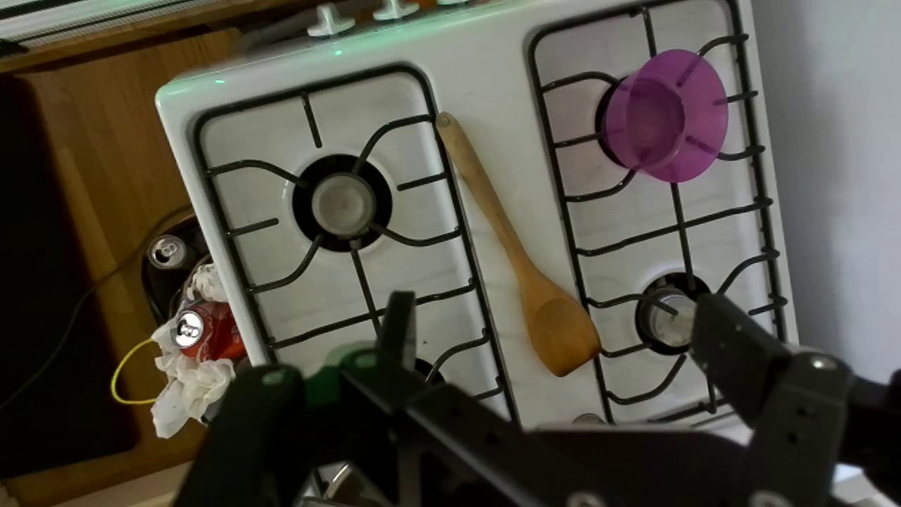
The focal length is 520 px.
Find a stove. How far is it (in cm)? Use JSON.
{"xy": [342, 219], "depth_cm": 52.5}
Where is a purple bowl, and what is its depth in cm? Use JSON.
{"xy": [667, 111], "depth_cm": 53.2}
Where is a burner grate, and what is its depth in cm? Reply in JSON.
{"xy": [708, 405], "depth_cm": 61.0}
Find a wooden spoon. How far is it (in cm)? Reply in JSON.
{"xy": [564, 339], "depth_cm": 55.7}
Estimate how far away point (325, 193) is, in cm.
51.9
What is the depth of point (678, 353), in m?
0.61
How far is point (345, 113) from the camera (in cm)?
51.1
